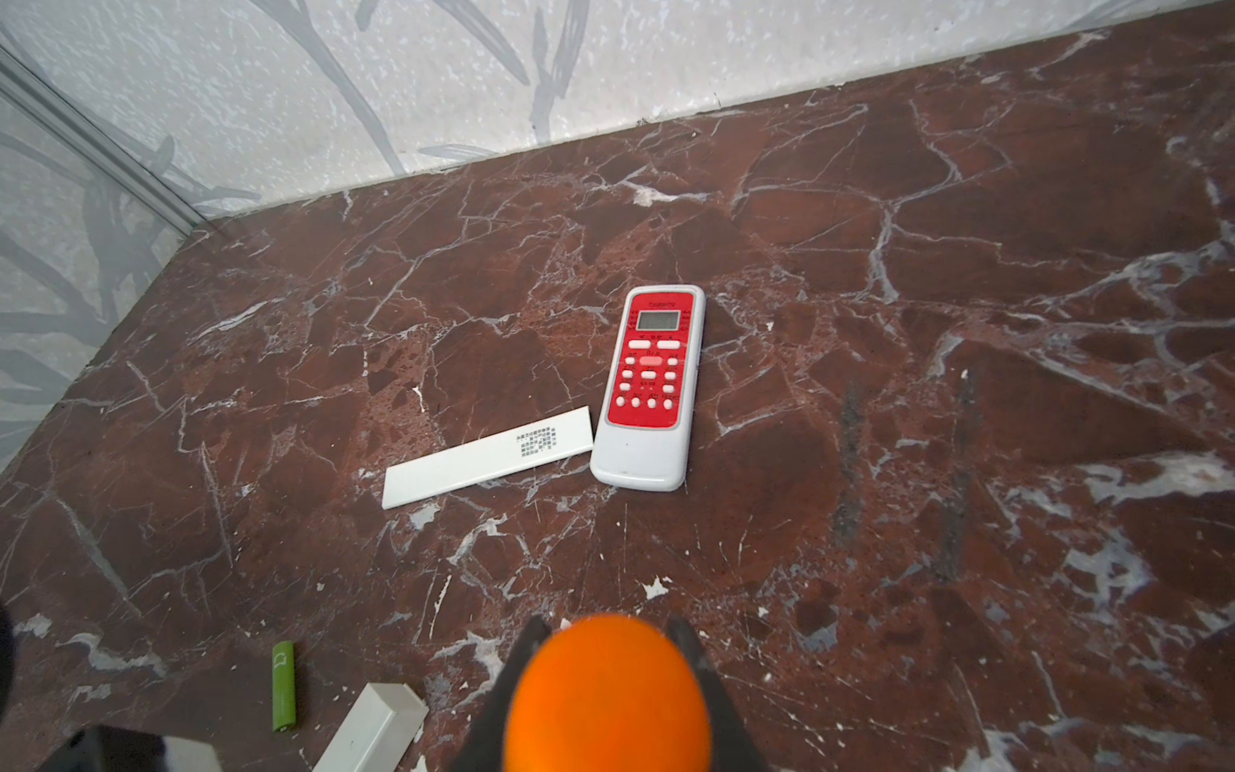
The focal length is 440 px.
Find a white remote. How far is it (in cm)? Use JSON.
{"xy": [640, 446], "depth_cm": 24.7}
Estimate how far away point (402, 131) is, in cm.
51.9
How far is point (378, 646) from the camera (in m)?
0.25
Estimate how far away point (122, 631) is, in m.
0.31
